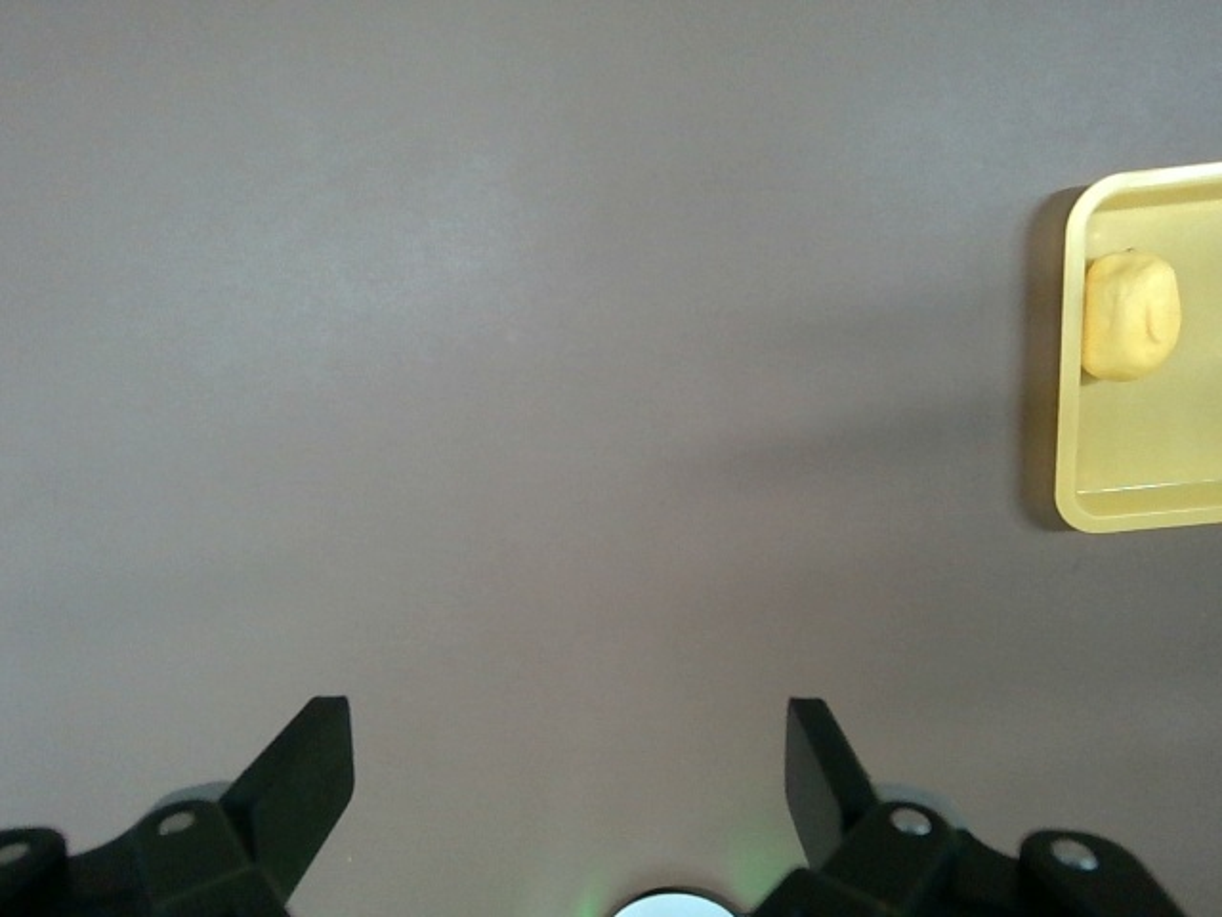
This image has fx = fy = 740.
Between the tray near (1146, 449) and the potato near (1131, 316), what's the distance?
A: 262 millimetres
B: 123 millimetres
B
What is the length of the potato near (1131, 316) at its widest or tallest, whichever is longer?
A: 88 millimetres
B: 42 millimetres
A
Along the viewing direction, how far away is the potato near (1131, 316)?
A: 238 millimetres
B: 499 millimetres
B
